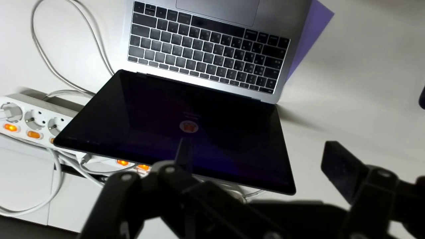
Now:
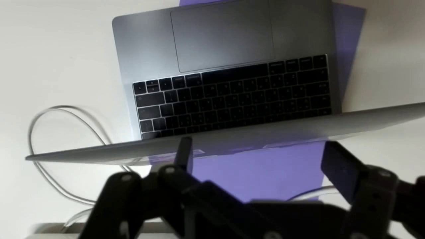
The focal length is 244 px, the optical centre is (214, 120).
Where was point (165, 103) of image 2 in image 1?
[156, 28]
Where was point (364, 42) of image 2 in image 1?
[321, 41]
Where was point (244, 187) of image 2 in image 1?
hidden
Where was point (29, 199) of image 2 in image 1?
[20, 65]
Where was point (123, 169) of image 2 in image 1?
[105, 68]
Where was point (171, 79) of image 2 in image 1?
[167, 10]
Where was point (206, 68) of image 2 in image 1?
[197, 13]
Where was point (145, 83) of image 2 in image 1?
[145, 5]
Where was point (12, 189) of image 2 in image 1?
[7, 51]
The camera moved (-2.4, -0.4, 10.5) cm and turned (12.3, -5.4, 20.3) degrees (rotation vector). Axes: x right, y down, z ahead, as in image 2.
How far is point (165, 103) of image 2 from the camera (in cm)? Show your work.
In image 1: (156, 28)
Lens distortion: small
With the camera's turn undone = (156, 28) rotated by (-12.3, 5.4, -20.3) degrees = (164, 104)
Shift in x = 164 - 165 = -1 px, too small to triangulate
Estimated depth ≈ 35.9 cm
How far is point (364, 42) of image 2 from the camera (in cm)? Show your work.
In image 1: (321, 41)
Lens distortion: small
With the camera's turn undone = (321, 41) rotated by (-12.3, 5.4, -20.3) degrees = (317, 58)
Shift in x = 317 - 364 = -47 px
Pixels from centre = 317 - 214 = 103 px
Depth = (focal length × move right - pixels from centre × move ahead) / shift = (244 × (-2.4) - 103 × 10.5) / (-47) = (-585.6 - 1081.5) / (-47) = -1667.1 / (-47) = 35.5 cm
